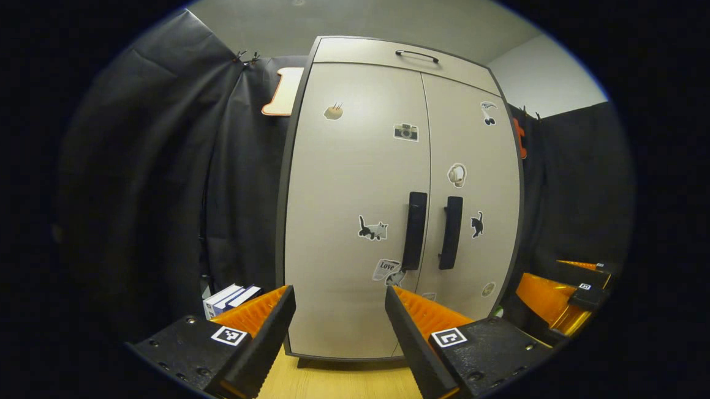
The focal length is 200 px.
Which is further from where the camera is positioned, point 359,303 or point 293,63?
point 293,63

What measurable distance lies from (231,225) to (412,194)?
27.09 inches

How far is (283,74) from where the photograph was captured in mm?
629

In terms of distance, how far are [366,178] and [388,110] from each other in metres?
0.16

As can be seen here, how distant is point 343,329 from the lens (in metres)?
0.31

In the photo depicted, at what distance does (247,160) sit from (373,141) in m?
0.60

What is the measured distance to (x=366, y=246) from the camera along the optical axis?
1.042ft

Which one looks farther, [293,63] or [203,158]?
[293,63]

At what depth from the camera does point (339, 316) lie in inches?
12.12

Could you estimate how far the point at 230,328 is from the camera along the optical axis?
65 millimetres

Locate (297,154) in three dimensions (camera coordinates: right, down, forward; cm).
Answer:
(-9.7, -8.8, 31.5)

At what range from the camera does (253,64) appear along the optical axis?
0.66 meters

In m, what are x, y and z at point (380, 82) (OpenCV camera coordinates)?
(0.058, -0.276, 0.339)

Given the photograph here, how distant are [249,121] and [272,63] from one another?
402 mm

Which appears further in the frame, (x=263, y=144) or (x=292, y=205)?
(x=263, y=144)

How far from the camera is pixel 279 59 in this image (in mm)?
688

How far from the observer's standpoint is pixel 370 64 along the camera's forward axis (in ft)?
1.12

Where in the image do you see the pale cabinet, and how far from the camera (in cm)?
(350,181), 32.1 cm
